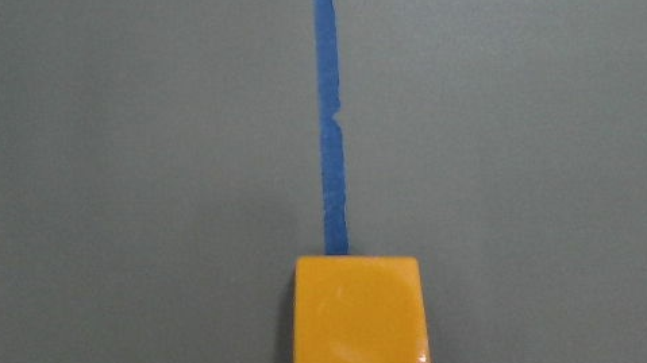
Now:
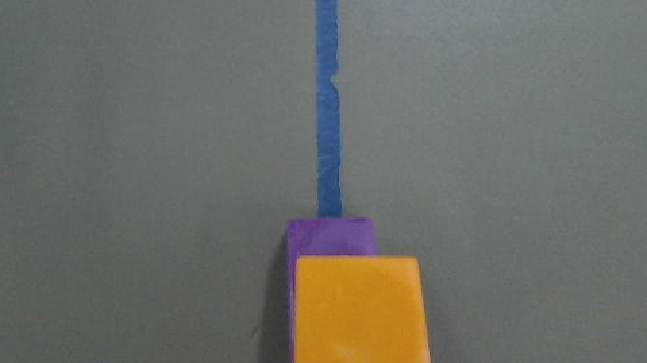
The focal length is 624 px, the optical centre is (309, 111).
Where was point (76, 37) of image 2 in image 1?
[82, 83]
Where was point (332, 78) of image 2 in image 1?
[335, 116]
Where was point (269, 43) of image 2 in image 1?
[271, 83]
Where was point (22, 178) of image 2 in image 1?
[33, 226]
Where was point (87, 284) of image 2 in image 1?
[100, 329]
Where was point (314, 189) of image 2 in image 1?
[320, 227]
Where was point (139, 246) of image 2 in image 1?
[151, 289]
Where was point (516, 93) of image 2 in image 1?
[516, 125]
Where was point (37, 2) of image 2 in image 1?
[43, 49]
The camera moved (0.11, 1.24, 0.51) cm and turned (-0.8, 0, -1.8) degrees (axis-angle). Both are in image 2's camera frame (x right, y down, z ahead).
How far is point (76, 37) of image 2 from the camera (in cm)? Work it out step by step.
In image 1: (82, 83)
Lens distortion: small
Without the rotation = (82, 83) rotated by (0.8, 0, 1.8) degrees = (83, 67)
Parallax in y = 67 - 37 = 30 px
Pixels from centre = 67 - 111 = -44 px
Depth = (focal length * move down - pixels from centre * move ahead) / parallax = (624 * 1.24 - (-44) * 0.51) / 30 = (773.76 - (-22.44)) / 30 = 796.2 / 30 = 26.5 cm
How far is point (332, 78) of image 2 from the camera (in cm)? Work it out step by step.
In image 1: (335, 116)
Lens distortion: small
Without the rotation = (335, 116) rotated by (0.8, 0, 1.8) degrees = (335, 108)
Parallax in y = 108 - 78 = 30 px
Pixels from centre = 108 - 111 = -3 px
Depth = (focal length * move down - pixels from centre * move ahead) / parallax = (624 * 1.24 - (-3) * 0.51) / 30 = (773.76 - (-1.53)) / 30 = 775.29 / 30 = 25.8 cm
